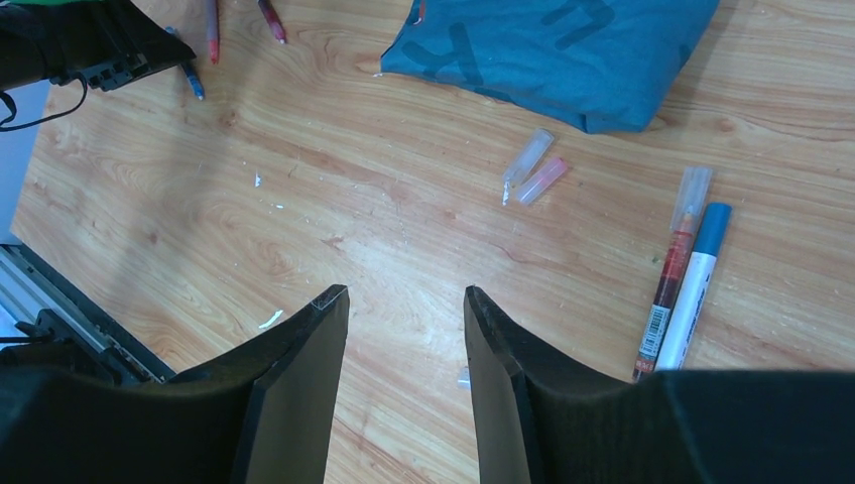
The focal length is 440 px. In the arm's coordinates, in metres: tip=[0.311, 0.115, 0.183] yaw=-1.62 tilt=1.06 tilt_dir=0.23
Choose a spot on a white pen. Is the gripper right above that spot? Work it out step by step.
White pen: at (717, 214)
Spot straight below the gripper: (525, 295)
Error right in the picture: about 0.114 m
Error up in the picture: about 0.046 m
Picture right, in the arm's axes = (cos(yaw), sin(yaw)) = (cos(-1.62), sin(-1.62)) = (-0.049, -0.999)
Picture up, in the arm's axes = (-sin(yaw), cos(yaw)) = (0.999, -0.049)
Move = error right * picture right + error up * picture up = 0.114 * (-0.049, -0.999) + 0.046 * (0.999, -0.049) = (0.040, -0.116) m
Target = tip + move = (0.311, 0.115) + (0.040, -0.116) = (0.351, -0.001) m
Length of the move = sqrt(0.040^2 + (-0.116)^2) = 0.123 m
Lined up (within 0.02 m)? 0.123 >= 0.02, so no
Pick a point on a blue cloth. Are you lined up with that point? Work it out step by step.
Blue cloth: at (580, 59)
Spot straight below the gripper: (525, 295)
Error right in the picture: about 0.048 m
Error up in the picture: about 0.136 m
Picture right, in the arm's axes = (cos(yaw), sin(yaw)) = (cos(-1.62), sin(-1.62)) = (-0.049, -0.999)
Picture up, in the arm's axes = (-sin(yaw), cos(yaw)) = (0.999, -0.049)
Move = error right * picture right + error up * picture up = 0.048 * (-0.049, -0.999) + 0.136 * (0.999, -0.049) = (0.134, -0.055) m
Target = tip + move = (0.311, 0.115) + (0.134, -0.055) = (0.445, 0.060) m
Length of the move = sqrt(0.134^2 + (-0.055)^2) = 0.145 m
Lined up (within 0.02 m)? 0.145 >= 0.02, so no
